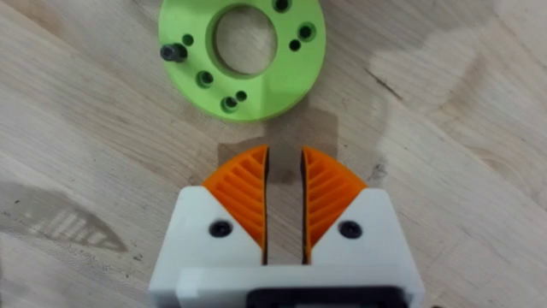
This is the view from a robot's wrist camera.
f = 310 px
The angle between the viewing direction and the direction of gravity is 23 deg.
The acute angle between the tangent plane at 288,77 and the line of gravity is 89 deg.
